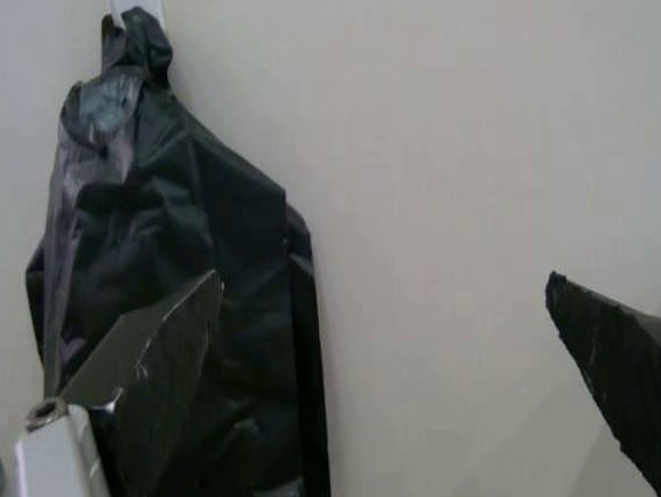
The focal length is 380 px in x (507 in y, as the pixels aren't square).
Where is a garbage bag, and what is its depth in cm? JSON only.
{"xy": [155, 206], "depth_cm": 32.0}
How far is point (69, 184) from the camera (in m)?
0.322
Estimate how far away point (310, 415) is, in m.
0.395
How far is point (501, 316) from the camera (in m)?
0.393
